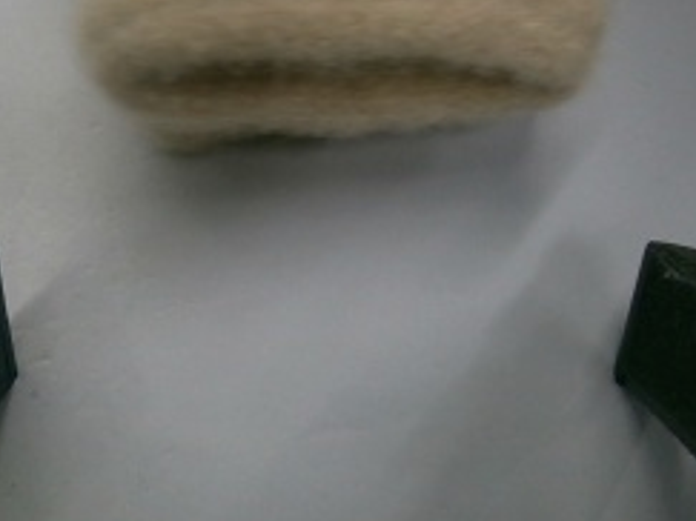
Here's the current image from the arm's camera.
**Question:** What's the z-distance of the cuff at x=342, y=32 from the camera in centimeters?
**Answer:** 8.0

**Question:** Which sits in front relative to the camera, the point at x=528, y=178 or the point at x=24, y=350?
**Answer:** point at x=24, y=350

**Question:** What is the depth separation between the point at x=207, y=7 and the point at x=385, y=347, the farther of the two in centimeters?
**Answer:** 2.1

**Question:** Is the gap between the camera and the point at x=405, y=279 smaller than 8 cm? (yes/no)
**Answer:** no

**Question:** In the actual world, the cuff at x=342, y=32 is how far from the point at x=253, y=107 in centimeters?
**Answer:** 1.7

